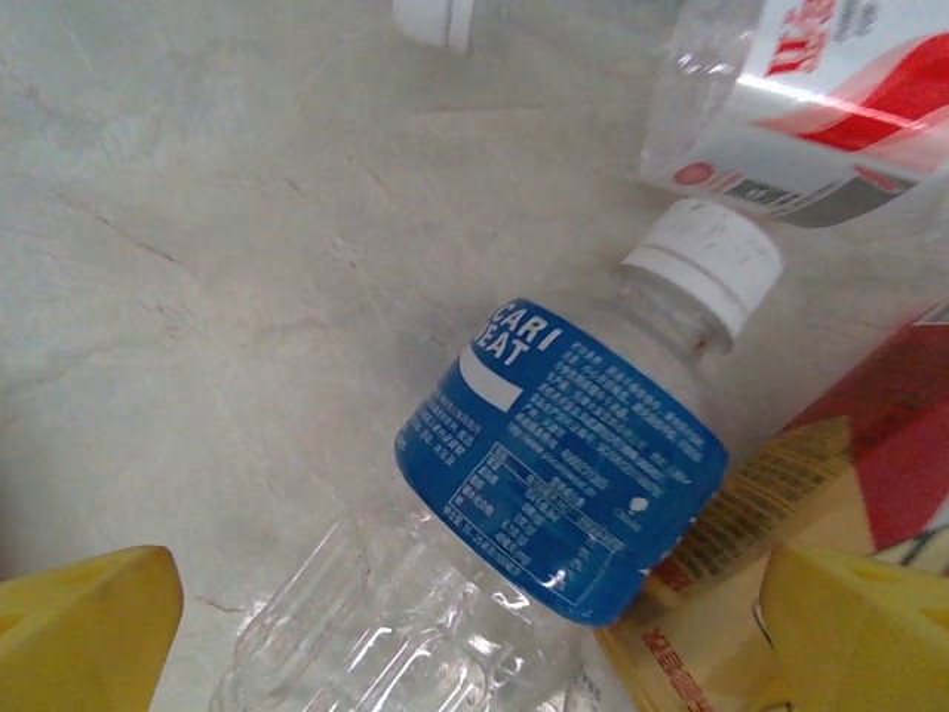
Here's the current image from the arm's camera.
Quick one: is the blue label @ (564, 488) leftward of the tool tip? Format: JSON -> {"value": false}
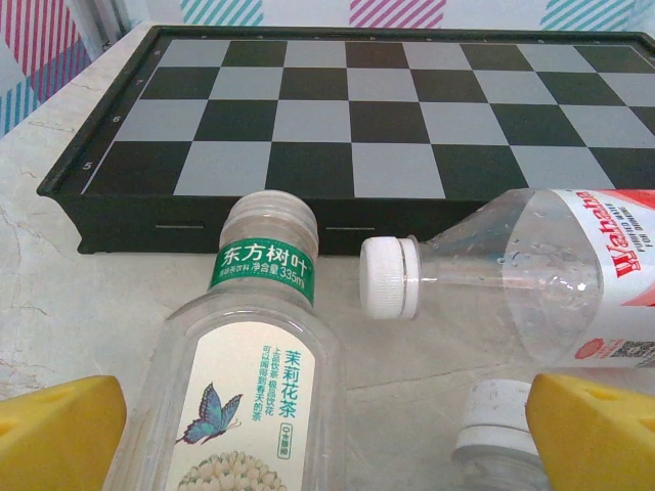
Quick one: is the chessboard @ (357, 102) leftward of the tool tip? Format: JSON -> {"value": false}
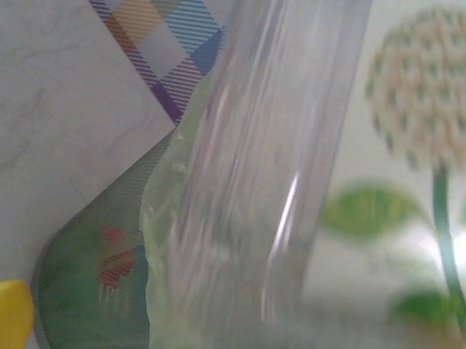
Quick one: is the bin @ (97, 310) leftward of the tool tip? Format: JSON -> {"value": true}
